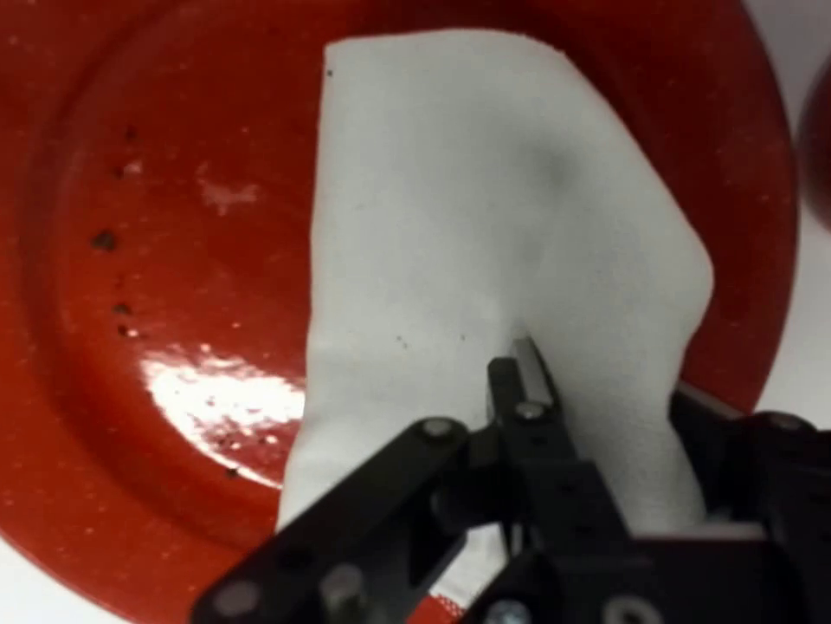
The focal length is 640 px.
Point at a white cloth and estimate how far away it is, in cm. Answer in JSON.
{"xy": [501, 230], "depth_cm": 15.9}
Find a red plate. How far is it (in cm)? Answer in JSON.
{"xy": [112, 118], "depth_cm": 17.6}
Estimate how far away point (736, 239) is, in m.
0.18
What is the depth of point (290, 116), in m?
0.18
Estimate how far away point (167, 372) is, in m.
0.21
